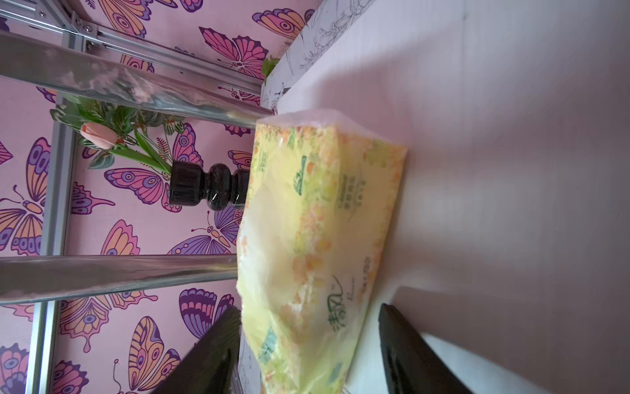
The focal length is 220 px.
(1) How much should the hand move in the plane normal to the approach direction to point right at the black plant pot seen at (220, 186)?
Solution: left: 20.3 cm, down: 11.9 cm
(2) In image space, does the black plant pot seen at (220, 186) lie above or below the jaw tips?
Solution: above
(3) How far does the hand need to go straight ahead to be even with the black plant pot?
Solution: approx. 38.1 cm
